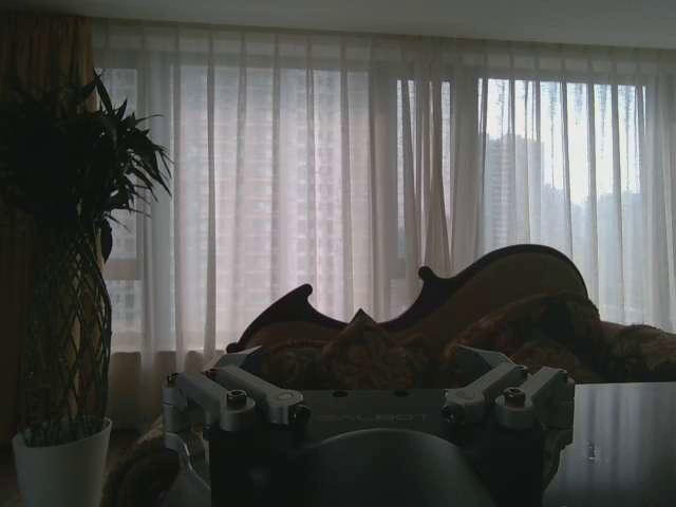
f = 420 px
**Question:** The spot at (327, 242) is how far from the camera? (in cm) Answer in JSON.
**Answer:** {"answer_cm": 241.9}

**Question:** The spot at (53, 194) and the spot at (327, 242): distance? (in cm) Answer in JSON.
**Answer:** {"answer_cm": 134.3}

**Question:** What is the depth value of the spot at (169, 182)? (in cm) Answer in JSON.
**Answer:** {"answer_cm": 225.8}

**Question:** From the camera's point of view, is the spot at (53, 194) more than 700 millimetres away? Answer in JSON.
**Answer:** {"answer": true}

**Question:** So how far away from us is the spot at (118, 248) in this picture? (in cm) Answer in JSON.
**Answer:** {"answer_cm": 231.6}

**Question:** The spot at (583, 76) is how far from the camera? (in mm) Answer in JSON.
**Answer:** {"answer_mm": 2583}

